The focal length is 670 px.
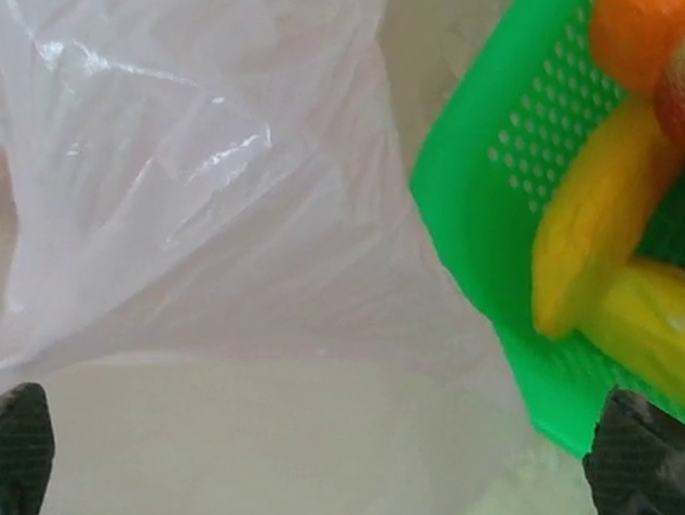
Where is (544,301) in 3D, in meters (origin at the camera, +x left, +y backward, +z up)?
(-0.062, -0.210, -0.013)

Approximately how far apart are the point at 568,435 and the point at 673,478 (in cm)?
11.8

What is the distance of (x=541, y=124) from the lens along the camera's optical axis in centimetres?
23.9

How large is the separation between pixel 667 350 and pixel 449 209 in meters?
0.09

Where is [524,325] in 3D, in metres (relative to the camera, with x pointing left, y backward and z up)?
(-0.058, -0.219, -0.021)

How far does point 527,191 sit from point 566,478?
11.6 centimetres

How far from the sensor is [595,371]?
23.6cm

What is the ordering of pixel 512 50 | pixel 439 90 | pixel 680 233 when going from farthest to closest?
pixel 439 90
pixel 680 233
pixel 512 50

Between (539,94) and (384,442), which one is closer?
(539,94)

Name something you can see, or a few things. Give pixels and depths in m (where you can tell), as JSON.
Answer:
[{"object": "bag", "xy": [204, 133]}, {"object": "green basket", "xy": [493, 150], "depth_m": 0.230}]

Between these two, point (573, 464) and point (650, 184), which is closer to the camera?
point (650, 184)

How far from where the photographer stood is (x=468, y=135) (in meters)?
0.22

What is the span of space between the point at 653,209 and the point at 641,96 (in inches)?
1.61

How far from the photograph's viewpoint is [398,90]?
0.34 metres

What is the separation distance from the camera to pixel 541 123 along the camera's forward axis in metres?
0.24

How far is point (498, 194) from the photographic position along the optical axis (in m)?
0.24

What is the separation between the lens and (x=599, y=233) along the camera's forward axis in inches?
8.54

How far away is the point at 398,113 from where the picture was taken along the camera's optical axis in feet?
1.10
